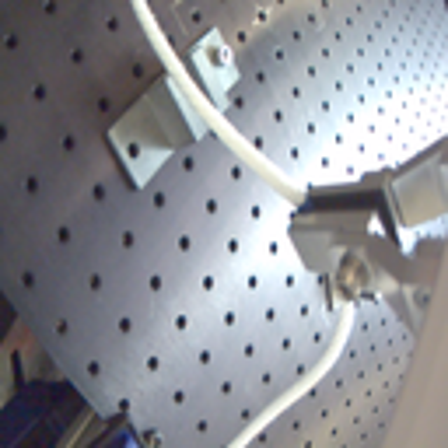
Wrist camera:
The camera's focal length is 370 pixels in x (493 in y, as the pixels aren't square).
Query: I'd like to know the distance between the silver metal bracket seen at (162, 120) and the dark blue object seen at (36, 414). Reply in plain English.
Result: It comes to 52.7 cm.
